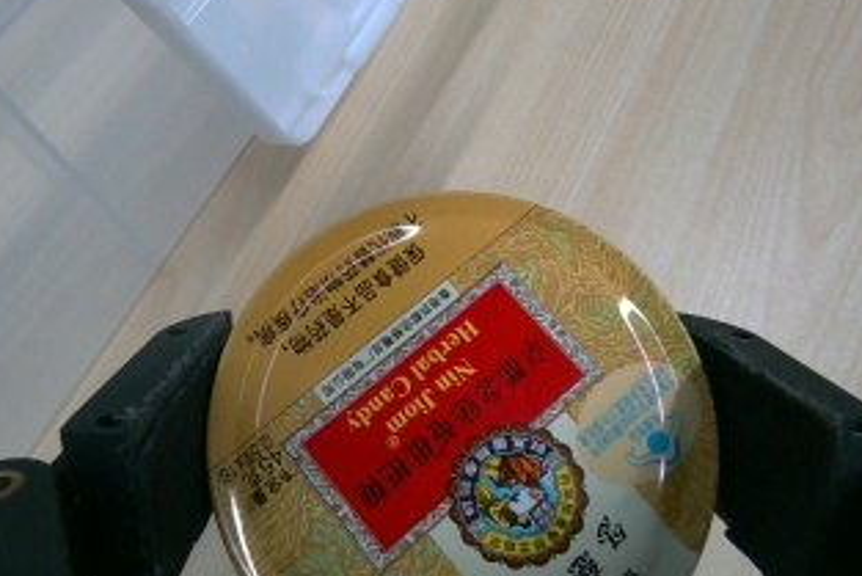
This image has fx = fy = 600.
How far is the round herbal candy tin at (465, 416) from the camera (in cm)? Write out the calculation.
Real size ≈ 6.5 cm
Endpoints: (210, 416), (711, 416)
Apparent size = 711 - 210 = 501 px
Distance from the camera = focal length * real size / apparent size = 600 * 6.5 / 501 = 7.8 cm
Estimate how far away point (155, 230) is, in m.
0.18
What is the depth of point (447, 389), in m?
0.08
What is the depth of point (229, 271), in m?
0.18
